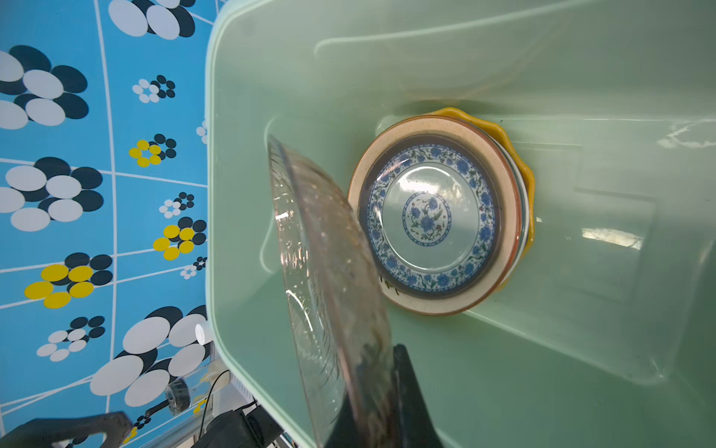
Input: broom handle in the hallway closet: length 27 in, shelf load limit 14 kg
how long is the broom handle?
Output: The broom handle is 27 in long.
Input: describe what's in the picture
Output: A gripper holds a clear, ridged dish over a pale green plastic bin with a stack of dishes inside, next to a blue surface printed with flowers.
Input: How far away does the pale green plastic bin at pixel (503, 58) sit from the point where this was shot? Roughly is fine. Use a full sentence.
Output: The pale green plastic bin at pixel (503, 58) is at a depth of 15 cm.
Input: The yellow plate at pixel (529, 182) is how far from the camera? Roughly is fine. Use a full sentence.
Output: The yellow plate at pixel (529, 182) sits 22 cm from the camera.
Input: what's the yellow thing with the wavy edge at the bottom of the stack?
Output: a plate or shallow dish
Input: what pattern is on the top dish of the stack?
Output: It has a blue floral pattern, with a ring of flowers near the rim and a round motif in the center.
